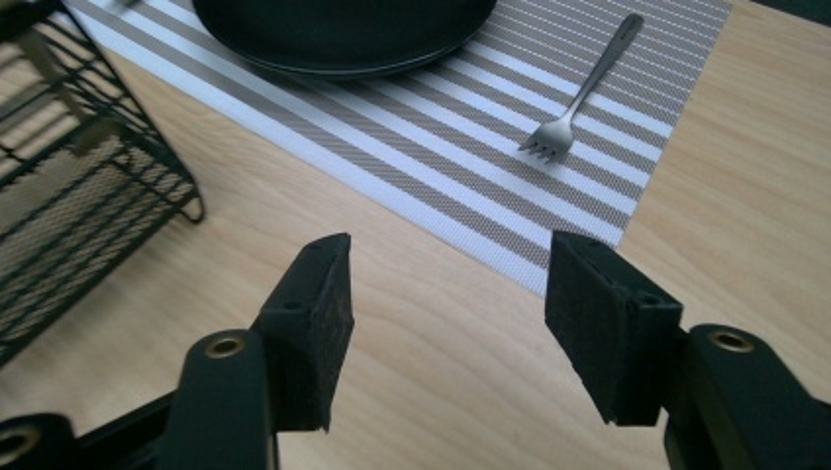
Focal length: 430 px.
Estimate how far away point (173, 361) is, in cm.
19.4
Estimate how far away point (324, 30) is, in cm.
28.9
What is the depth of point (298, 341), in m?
0.069
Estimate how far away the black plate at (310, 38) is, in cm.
26.5
